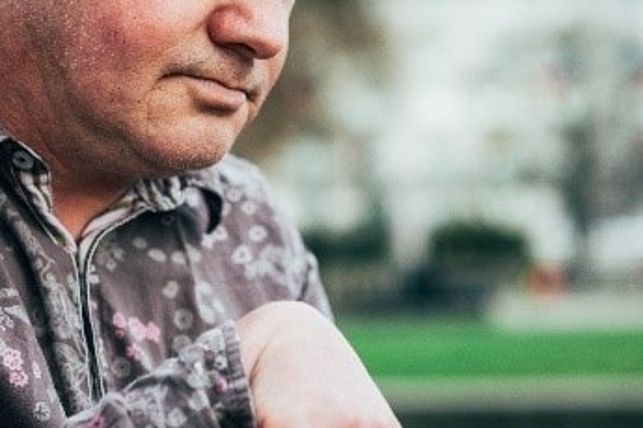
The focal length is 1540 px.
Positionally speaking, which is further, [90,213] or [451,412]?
[451,412]

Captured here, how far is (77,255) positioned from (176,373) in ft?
1.18

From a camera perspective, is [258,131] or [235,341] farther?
[258,131]

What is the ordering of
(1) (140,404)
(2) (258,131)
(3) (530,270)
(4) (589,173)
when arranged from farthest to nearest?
(4) (589,173) → (3) (530,270) → (2) (258,131) → (1) (140,404)

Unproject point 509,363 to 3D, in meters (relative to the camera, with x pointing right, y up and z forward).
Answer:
(2.09, -1.67, 17.45)

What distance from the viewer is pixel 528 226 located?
7164cm

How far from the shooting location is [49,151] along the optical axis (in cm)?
153

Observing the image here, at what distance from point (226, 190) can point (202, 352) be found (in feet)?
1.92

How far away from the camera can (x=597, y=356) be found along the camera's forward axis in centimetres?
1813

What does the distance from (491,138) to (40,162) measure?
53.8 metres

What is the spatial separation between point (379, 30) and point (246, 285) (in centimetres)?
2635

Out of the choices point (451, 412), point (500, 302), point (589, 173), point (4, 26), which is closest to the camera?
point (4, 26)

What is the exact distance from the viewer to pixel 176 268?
5.38ft

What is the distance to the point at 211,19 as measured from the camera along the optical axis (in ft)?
4.68

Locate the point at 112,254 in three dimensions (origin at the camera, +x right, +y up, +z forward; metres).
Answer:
(-0.22, -0.04, 1.59)

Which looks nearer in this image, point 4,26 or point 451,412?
point 4,26

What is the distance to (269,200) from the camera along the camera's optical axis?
1870 millimetres

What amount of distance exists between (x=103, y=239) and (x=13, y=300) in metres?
0.16

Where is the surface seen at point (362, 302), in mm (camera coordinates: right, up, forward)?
(846, -1847, 32382)

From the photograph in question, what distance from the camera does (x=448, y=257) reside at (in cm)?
4098

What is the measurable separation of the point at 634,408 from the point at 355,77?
18278 mm

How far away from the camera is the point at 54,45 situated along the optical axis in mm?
1446

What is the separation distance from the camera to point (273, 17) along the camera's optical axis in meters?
1.45
